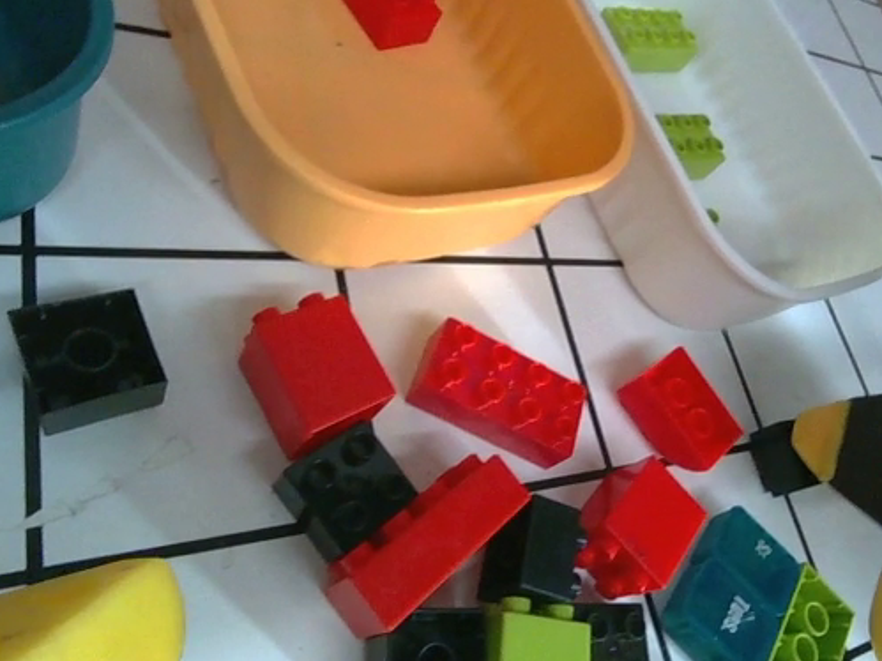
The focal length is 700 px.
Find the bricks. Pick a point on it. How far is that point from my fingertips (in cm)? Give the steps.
Where the fingertips would meet: pixel (525, 594), depth ≈ 9.4 cm
Bricks: pixel (492, 386), depth ≈ 25.5 cm
Ahead = object depth − fingertip depth = 25.5 − 9.4 = 16.1 cm
Right of the fingertips ≈ -1.0 cm
Down from the fingertips ≈ -1.7 cm
Distance = √(ahead² + right² + down²) = √(16.1² + (-1.0)² + (-1.7)²) = 16.2 cm
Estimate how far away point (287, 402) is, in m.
0.212
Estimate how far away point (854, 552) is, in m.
0.343
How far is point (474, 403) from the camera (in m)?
0.251
